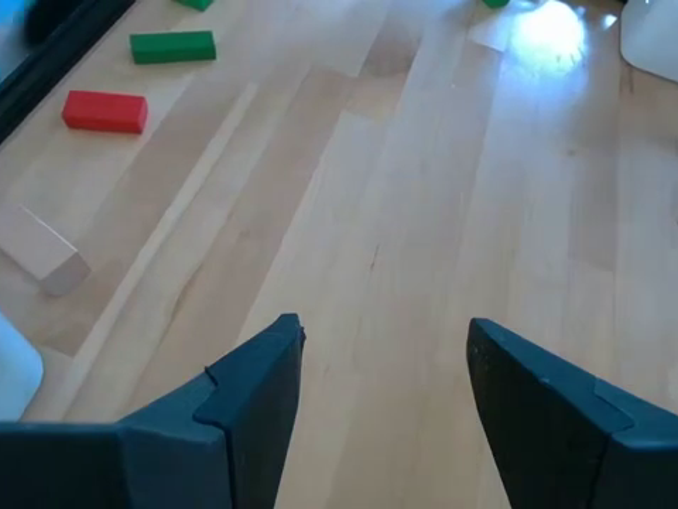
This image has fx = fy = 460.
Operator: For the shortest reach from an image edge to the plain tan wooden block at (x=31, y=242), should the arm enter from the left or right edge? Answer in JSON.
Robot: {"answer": "left"}
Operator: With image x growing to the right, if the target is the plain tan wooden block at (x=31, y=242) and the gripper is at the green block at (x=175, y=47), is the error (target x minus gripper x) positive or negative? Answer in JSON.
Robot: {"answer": "negative"}
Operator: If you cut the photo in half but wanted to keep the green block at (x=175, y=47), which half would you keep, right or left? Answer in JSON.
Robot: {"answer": "left"}
